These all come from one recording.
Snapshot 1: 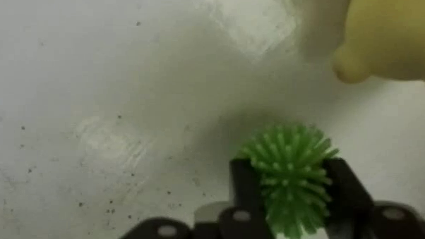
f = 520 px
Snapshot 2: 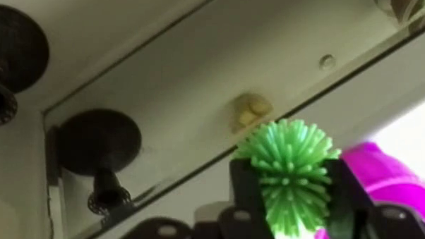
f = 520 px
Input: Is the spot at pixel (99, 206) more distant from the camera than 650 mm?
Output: no
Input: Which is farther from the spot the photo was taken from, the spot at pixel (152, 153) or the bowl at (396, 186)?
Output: the spot at pixel (152, 153)
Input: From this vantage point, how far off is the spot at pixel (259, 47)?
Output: ~561 mm
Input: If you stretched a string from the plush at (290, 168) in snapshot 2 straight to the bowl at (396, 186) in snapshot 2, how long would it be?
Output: ~80 mm
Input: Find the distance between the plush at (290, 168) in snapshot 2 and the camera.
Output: ~163 mm
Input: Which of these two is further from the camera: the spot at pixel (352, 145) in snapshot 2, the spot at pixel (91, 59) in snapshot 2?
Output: the spot at pixel (91, 59) in snapshot 2
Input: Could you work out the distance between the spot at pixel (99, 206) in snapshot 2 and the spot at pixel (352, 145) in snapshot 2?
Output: ~326 mm
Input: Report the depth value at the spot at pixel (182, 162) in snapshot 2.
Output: ~636 mm
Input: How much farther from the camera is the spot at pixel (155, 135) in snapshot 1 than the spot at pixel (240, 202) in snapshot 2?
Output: 47 mm
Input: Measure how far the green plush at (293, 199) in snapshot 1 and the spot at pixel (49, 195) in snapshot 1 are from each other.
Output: ~89 mm
